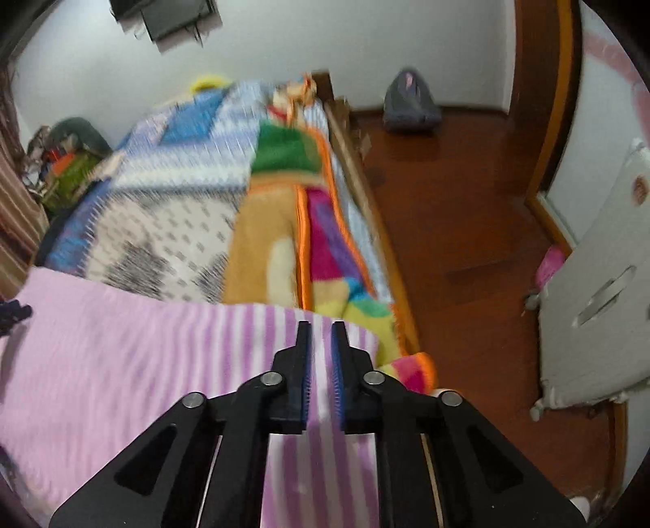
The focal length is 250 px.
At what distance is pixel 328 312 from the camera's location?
7.76 inches

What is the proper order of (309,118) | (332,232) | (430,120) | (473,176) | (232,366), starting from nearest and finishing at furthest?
(232,366) < (332,232) < (309,118) < (473,176) < (430,120)

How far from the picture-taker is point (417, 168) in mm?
1008

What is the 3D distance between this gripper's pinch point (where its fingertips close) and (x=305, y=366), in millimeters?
43

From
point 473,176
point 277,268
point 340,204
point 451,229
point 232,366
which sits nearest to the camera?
point 232,366

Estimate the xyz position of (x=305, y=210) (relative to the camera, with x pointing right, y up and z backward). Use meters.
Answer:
(-0.012, 0.063, -0.259)

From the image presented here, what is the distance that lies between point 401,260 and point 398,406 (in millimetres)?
743

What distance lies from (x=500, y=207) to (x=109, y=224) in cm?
118.5

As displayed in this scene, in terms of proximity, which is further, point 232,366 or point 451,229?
point 451,229

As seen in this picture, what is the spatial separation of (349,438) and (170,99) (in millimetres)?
1796

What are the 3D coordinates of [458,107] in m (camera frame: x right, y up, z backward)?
(1.019, 1.171, -1.313)

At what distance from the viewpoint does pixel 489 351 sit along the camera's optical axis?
539mm

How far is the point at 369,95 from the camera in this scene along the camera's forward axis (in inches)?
50.94

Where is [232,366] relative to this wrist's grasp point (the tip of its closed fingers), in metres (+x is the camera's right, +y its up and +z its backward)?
(-0.054, -0.024, -0.016)

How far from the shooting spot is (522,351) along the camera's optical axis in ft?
1.655

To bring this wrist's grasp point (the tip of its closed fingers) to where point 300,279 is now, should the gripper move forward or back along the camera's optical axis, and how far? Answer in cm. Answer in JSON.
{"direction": "forward", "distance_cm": 7.3}

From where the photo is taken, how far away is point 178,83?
3.406 ft

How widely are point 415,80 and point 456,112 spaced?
501 millimetres

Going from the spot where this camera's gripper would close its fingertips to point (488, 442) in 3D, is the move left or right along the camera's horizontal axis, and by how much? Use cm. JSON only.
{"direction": "right", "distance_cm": 4.7}

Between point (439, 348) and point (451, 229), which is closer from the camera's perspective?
point (439, 348)

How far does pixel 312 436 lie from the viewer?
0.371ft

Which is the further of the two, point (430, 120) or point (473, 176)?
point (430, 120)

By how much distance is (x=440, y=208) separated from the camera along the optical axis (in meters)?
0.851

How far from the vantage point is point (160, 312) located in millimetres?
171

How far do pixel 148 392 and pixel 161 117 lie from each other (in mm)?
797

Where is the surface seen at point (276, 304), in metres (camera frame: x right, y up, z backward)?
(-0.030, -0.026, -0.186)

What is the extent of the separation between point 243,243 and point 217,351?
0.108m
